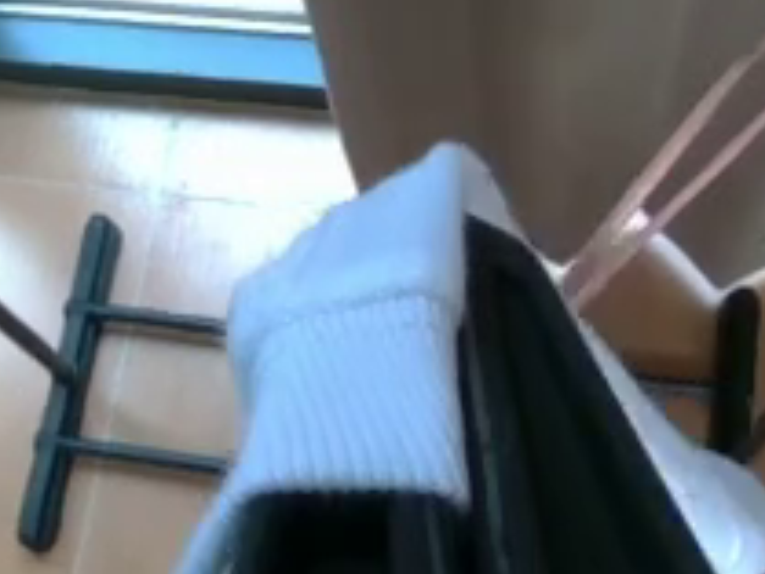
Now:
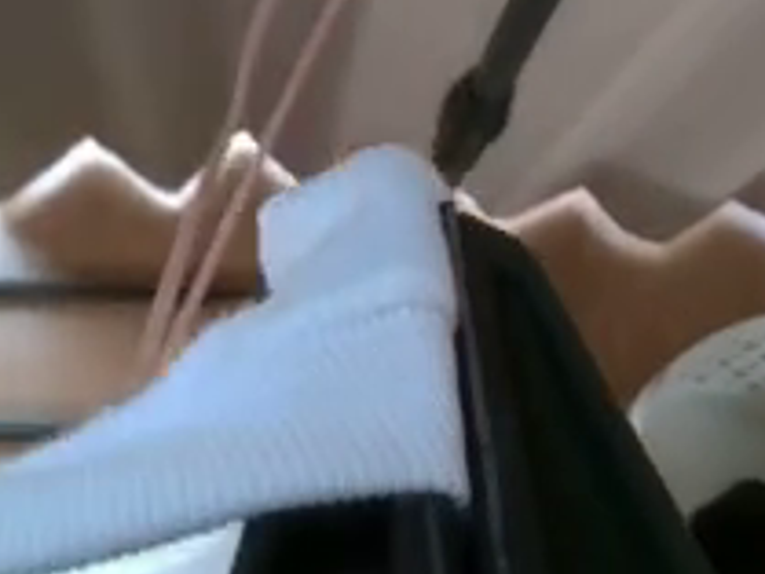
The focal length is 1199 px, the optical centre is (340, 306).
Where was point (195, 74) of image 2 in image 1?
[613, 138]
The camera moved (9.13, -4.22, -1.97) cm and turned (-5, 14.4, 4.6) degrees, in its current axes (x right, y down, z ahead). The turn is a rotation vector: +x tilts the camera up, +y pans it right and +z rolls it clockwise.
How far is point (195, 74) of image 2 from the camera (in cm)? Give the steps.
Match in image 1: (613, 138)
Lens distortion: small
With the camera's turn undone = (613, 138) rotated by (5, -14.4, -4.6) degrees = (291, 25)
Shift in x = 291 − 195 = 96 px
Pixels from centre = 291 − 340 = -49 px
Depth = (focal length × move right − pixels from centre × move ahead) / shift = (1199 × 9.13 − (-49) × (-1.97)) / 96 = (10946.87 − 96.53) / 96 = 10850.34 / 96 = 113.0 cm
